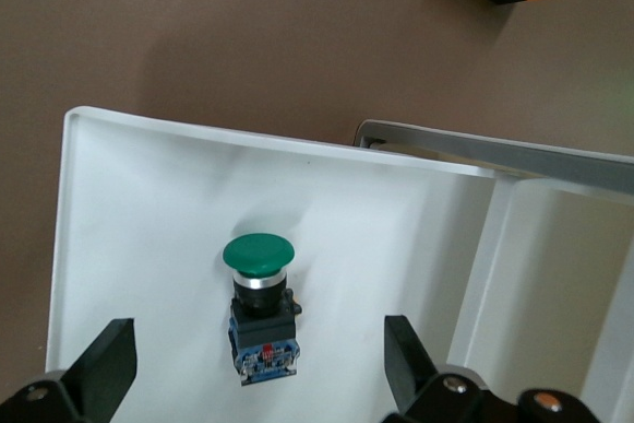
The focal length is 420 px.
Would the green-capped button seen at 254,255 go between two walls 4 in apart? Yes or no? yes
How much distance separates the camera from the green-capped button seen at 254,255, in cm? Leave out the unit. 22.4
